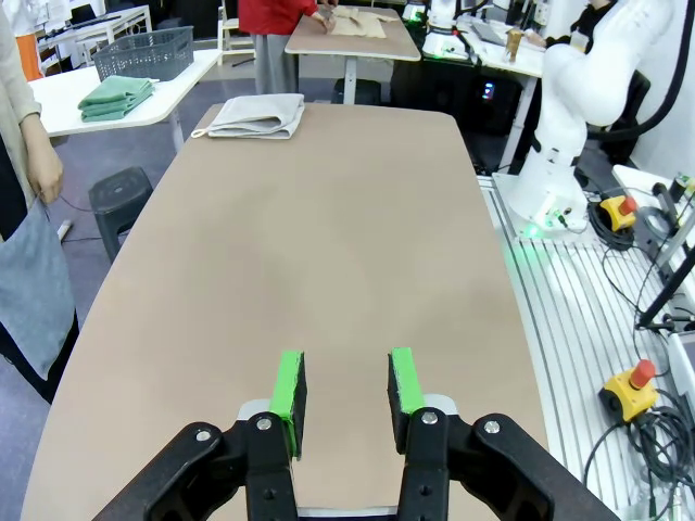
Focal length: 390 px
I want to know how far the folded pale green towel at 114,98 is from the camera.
~0.849 m
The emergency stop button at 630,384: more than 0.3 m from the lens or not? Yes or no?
yes
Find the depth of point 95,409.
~0.381 m
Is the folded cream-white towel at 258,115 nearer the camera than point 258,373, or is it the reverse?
point 258,373
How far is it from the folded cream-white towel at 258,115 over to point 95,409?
~0.631 m
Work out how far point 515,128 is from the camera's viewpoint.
~1.934 m
